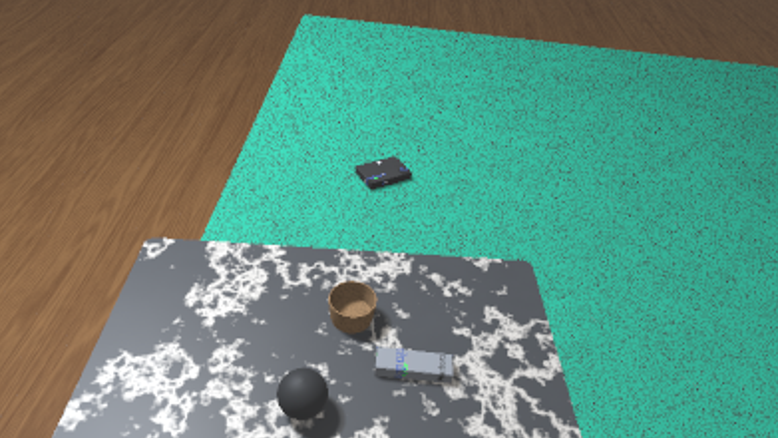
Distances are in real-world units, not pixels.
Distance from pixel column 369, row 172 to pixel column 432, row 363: 12.1 in
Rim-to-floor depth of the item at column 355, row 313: 0.9 in
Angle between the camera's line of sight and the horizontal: 40 degrees
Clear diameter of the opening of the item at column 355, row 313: 1.8 in
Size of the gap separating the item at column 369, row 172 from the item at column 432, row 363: 10.2 in
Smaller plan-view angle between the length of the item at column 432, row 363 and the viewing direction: 89 degrees
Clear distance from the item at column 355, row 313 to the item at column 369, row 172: 7.5 in
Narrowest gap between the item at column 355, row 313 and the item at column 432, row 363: 1.1 in
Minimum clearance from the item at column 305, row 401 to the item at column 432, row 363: 2.0 in
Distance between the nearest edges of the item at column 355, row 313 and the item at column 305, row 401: 2.6 in
